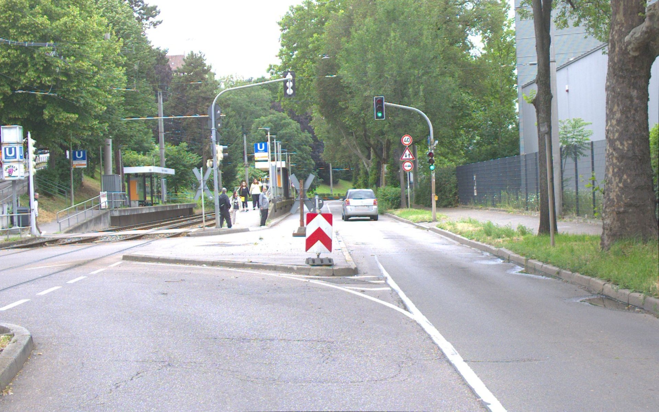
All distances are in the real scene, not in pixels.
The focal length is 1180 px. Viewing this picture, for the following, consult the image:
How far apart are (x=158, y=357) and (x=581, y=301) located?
8.18 meters

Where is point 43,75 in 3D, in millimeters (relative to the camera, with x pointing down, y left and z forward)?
(-6118, 13822, 57164)

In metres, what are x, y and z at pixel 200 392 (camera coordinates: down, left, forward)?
(1.43, 0.95, 8.88)

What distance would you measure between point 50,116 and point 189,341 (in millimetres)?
49065

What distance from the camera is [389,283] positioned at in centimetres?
1985

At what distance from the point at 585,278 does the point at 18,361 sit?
39.1 feet

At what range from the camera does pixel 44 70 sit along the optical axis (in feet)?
188

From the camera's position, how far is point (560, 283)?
2013 cm

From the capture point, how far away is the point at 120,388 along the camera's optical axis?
9.01 metres

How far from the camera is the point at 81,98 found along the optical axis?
58.1 m

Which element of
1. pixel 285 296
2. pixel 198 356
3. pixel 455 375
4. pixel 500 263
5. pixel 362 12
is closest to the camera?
pixel 455 375

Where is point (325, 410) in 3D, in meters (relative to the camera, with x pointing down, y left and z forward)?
(1.44, 0.01, 8.20)

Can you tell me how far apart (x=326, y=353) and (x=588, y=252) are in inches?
481

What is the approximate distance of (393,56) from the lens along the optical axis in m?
69.7

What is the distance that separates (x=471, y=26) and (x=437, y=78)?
289 inches

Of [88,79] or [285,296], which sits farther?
[88,79]

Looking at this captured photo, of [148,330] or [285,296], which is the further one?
[285,296]

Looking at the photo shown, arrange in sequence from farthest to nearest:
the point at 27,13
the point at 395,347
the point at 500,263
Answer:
1. the point at 27,13
2. the point at 500,263
3. the point at 395,347

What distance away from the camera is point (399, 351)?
11.4 meters

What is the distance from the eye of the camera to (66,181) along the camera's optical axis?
2682 inches

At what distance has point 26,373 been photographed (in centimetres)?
958

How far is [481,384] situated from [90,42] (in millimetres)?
52173
